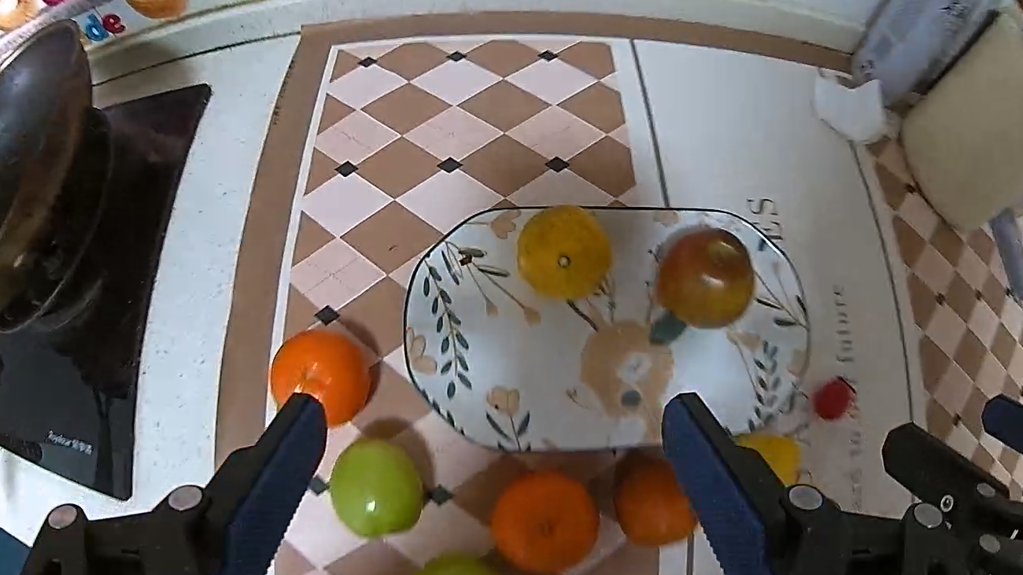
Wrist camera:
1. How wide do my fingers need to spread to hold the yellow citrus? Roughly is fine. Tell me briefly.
Measured across, the yellow citrus comes to 0.06 m.
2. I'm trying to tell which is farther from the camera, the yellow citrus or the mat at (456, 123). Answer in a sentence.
Looking at the yellow citrus and the mat, the one further back is the mat.
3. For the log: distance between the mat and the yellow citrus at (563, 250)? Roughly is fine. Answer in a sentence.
A straight line from the mat to the yellow citrus would be 0.17 m long.
